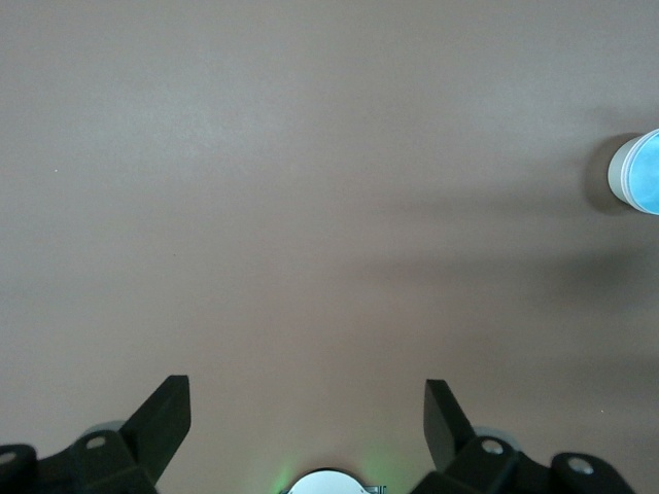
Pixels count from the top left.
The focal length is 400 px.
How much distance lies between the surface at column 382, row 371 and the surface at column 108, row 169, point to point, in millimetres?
517 millimetres.

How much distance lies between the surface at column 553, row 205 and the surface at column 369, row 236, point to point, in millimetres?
280 millimetres.

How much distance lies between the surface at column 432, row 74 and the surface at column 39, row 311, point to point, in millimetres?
692 millimetres.

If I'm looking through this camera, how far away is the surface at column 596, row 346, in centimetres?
63.6 centimetres.

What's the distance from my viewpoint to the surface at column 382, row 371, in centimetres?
64.4 centimetres.

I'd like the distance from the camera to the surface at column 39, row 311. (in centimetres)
61.9 centimetres.

